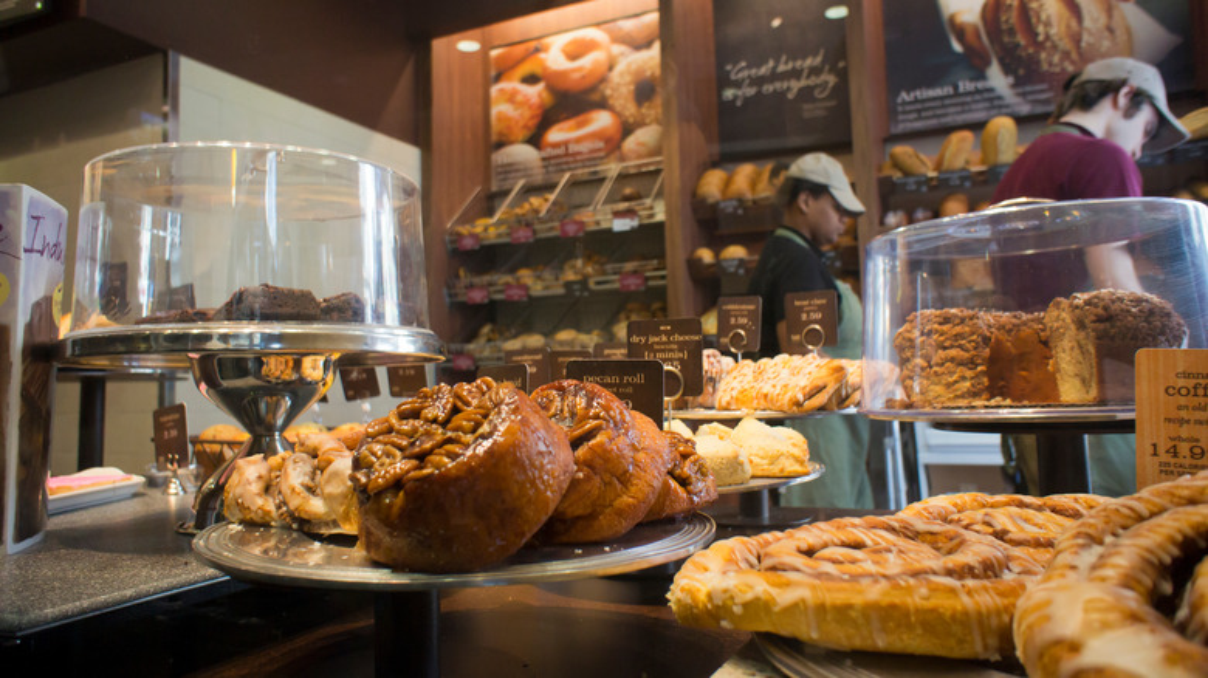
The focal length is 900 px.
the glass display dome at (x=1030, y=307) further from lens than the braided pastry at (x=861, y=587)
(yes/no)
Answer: Yes
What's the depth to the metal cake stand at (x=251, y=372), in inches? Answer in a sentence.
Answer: From the viewpoint of this photo, the metal cake stand at (x=251, y=372) is 28.0 inches away.
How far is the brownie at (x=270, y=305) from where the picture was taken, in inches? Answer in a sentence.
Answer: Measured from the camera, the brownie at (x=270, y=305) is 28.5 inches away.
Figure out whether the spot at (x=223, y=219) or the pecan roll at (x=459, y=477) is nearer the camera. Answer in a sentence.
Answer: Of the pecan roll at (x=459, y=477) and the spot at (x=223, y=219), the shallower in depth is the pecan roll at (x=459, y=477).
